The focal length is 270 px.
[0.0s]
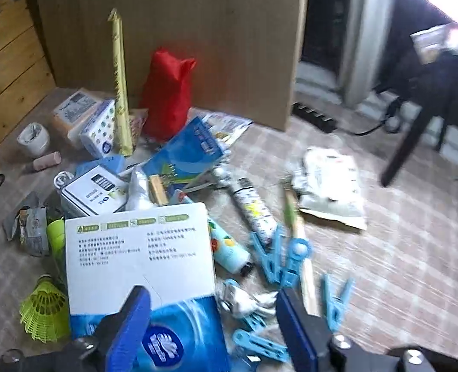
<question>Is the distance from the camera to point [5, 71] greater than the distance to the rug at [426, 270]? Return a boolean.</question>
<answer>true</answer>
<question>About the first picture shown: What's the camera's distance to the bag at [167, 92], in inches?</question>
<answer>about 12.0 inches</answer>
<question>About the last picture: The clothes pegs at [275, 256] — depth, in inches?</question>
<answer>about 9.1 inches</answer>
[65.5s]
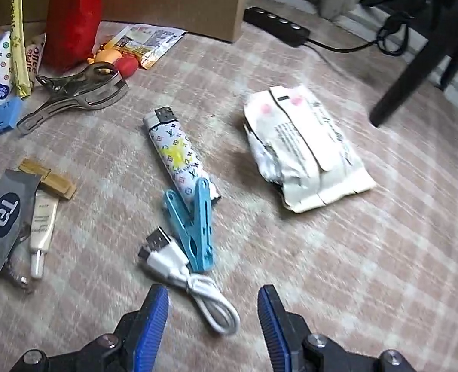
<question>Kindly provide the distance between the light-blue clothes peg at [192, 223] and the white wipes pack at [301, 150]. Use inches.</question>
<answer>about 3.6 inches</answer>
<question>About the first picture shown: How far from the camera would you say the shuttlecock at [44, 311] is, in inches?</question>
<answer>about 7.5 inches</answer>
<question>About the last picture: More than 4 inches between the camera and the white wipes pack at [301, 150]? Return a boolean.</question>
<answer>true</answer>
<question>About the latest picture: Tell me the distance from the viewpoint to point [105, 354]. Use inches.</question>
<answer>about 2.5 inches</answer>
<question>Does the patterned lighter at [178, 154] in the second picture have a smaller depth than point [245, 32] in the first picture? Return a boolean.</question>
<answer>true</answer>
